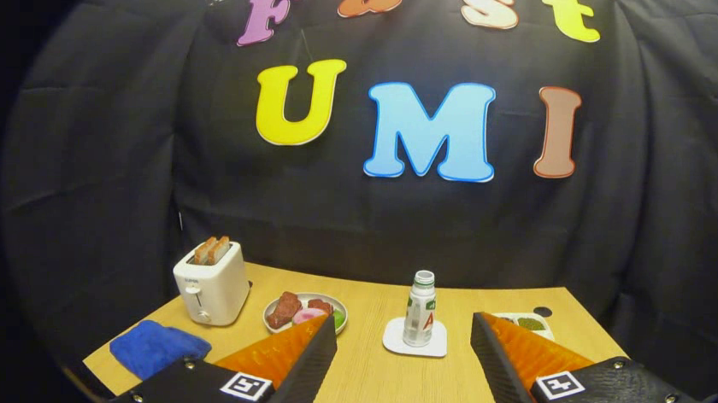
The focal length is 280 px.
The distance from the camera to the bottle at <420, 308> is 19 inches.
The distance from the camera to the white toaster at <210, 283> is 19 inches.
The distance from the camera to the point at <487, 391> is 14 inches.
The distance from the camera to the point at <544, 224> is 26 inches.
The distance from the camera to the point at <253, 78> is 31 inches.
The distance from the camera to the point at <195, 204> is 37 inches.
